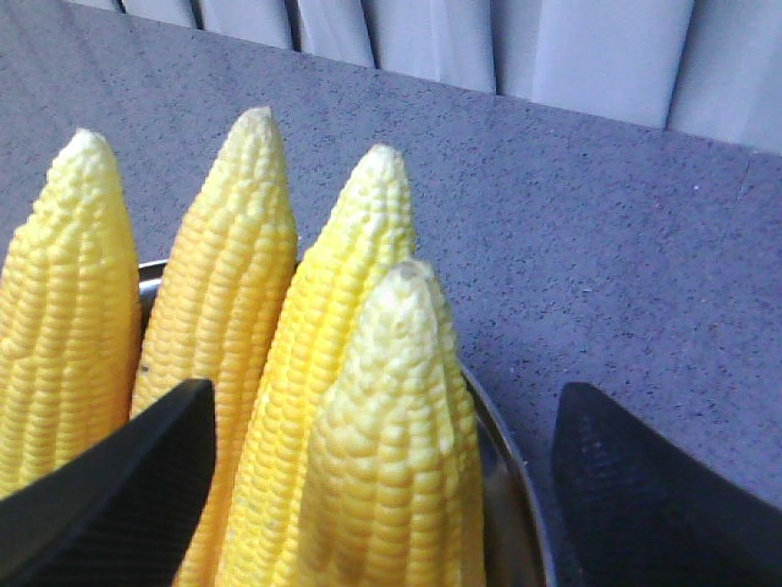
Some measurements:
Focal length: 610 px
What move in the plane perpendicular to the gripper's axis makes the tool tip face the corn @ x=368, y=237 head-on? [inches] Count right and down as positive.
(-0.2, -0.8)

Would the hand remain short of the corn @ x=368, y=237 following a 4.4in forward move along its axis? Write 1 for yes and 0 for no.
0

